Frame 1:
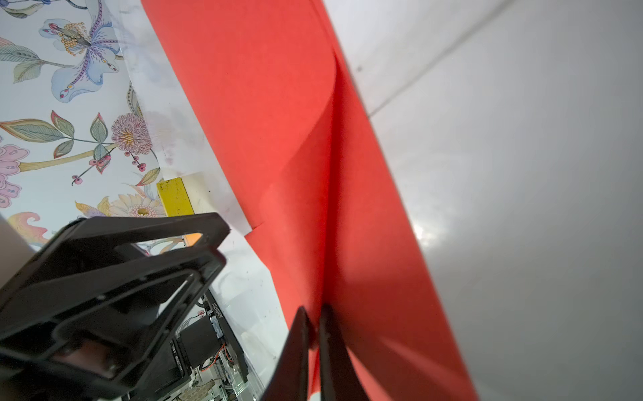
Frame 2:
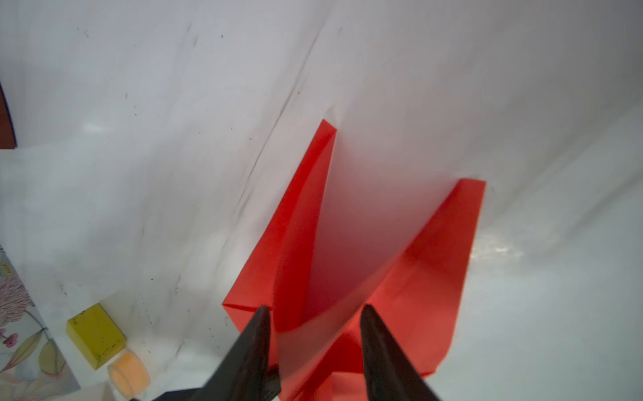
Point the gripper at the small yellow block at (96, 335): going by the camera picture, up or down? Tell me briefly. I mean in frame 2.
Down, as the camera sees it.
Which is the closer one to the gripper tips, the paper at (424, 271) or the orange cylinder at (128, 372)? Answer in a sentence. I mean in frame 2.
Pretty sure it's the paper.
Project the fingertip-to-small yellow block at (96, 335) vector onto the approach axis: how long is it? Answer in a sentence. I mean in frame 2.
I'd say 10.4 cm.
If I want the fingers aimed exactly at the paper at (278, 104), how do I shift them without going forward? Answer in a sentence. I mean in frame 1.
Slide 1.0 cm left and 7.8 cm up.
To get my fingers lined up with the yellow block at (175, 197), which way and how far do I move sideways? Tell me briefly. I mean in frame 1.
About 18.2 cm left, I think.
